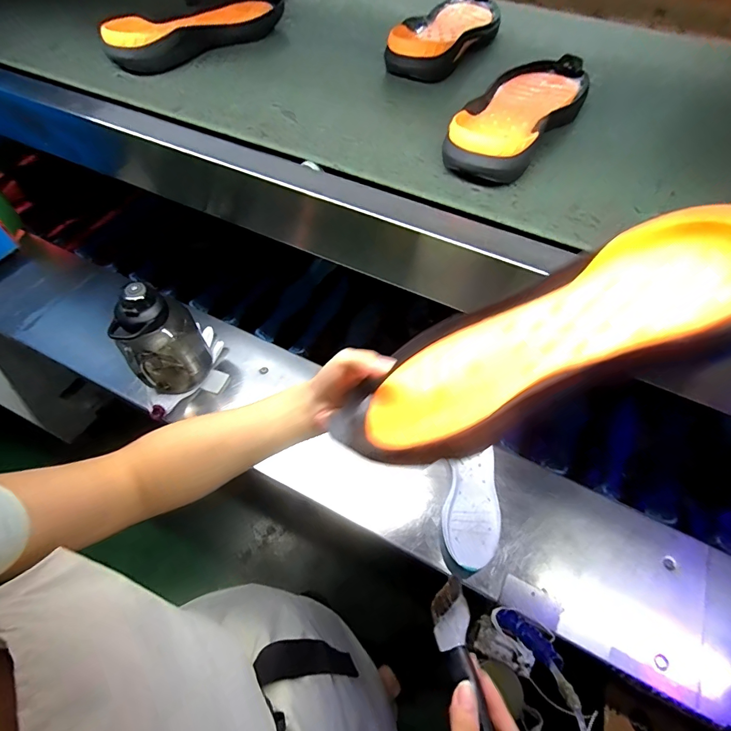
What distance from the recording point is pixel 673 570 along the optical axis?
0.621 meters

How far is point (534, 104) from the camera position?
514 millimetres

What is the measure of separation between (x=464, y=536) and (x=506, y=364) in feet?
1.411

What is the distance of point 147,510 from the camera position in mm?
353

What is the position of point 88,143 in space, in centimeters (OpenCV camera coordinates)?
(-41.3, -33.1, 59.4)

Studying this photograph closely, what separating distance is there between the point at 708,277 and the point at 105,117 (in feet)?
2.275

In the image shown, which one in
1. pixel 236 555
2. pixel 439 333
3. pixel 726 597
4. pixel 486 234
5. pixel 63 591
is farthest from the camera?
pixel 236 555

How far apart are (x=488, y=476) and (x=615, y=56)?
2.167 feet

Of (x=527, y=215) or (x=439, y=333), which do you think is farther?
(x=527, y=215)

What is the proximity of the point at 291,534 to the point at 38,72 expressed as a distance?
3.987ft

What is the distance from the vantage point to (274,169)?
468 millimetres

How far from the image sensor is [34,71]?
2.031ft

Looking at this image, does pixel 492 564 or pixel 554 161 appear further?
pixel 492 564

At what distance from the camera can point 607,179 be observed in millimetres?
467

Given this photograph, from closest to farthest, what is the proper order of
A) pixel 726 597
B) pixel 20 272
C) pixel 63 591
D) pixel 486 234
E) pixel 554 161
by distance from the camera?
pixel 63 591
pixel 486 234
pixel 554 161
pixel 726 597
pixel 20 272

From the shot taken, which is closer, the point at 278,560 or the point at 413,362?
the point at 413,362

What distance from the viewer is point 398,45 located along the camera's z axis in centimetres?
54.7

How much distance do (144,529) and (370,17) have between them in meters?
1.364

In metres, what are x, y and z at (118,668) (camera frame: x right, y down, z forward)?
(-0.119, 0.146, 0.192)

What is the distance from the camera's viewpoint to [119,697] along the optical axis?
18.0 centimetres

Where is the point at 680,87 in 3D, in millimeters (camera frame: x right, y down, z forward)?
(416, -368, 526)

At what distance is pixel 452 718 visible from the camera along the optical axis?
30.0 cm

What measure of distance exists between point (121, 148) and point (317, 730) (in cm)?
76.6
